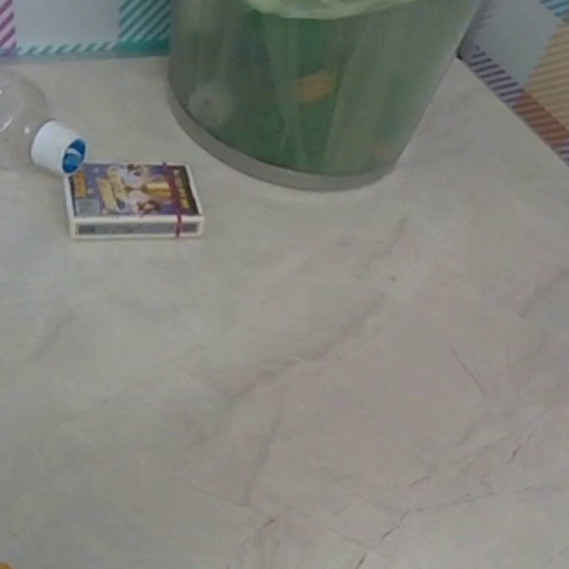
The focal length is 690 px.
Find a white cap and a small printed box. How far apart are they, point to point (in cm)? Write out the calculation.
White cap: pixel (54, 149), depth ≈ 43.7 cm
Small printed box: pixel (114, 199), depth ≈ 45.7 cm
Offset in the image plane ≈ 4.2 cm
Depth offset = 45.7 - 43.7 = 2.0 cm
Distance = sqrt(offset in the image plane^2 + depth offset^2) = sqrt(4.2^2 + 2.0^2) = 4.7 cm
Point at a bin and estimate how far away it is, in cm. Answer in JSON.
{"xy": [320, 30], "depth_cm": 44.0}
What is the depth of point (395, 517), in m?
0.400
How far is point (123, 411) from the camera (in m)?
0.387
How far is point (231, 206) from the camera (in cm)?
51.8
